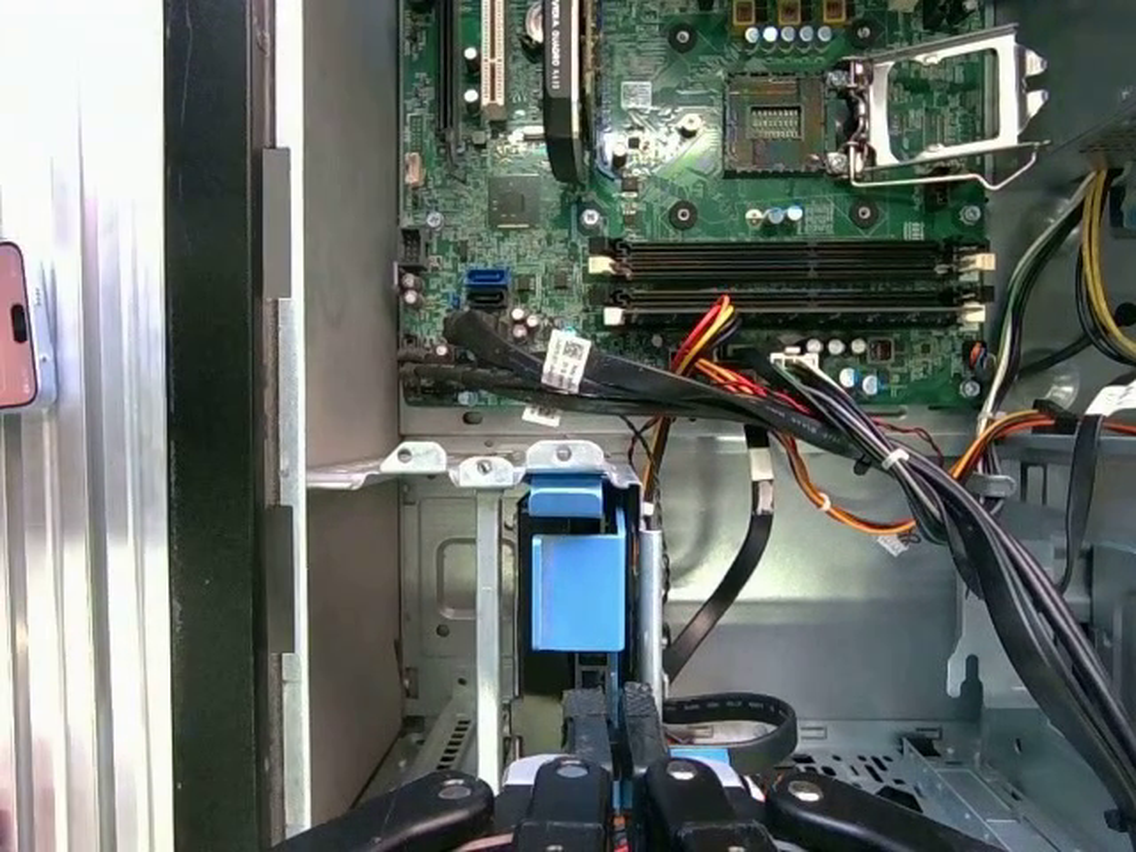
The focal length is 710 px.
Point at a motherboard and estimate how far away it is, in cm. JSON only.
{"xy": [622, 164], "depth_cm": 29.3}
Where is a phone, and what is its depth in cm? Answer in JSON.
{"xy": [29, 315], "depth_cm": 31.4}
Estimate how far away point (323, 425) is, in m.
0.219
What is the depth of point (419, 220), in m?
0.300
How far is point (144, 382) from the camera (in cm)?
32.4
